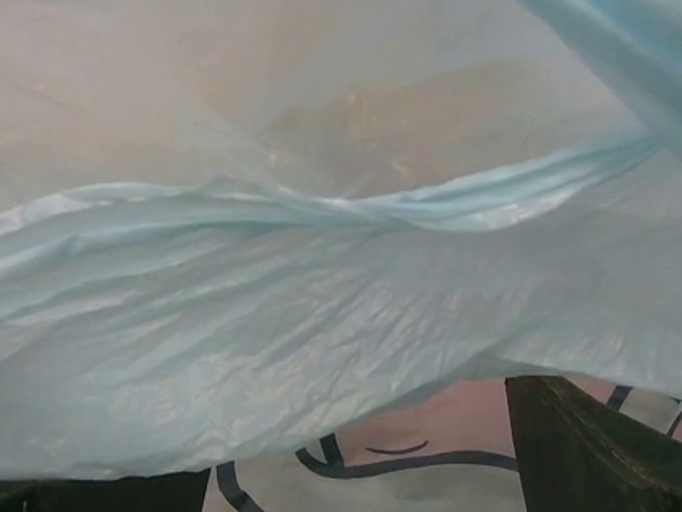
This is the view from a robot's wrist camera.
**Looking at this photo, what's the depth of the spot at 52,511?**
Roughly 7.8 cm from the viewpoint.

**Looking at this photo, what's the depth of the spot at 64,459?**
The spot at 64,459 sits about 8.9 cm away.

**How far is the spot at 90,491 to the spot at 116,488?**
Just about 0.9 cm.

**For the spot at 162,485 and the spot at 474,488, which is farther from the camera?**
The spot at 474,488, by depth.

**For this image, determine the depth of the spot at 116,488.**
The camera is 9.6 cm from the spot at 116,488.

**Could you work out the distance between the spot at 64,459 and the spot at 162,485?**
2.9 cm

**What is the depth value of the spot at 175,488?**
Looks like 12.0 cm.

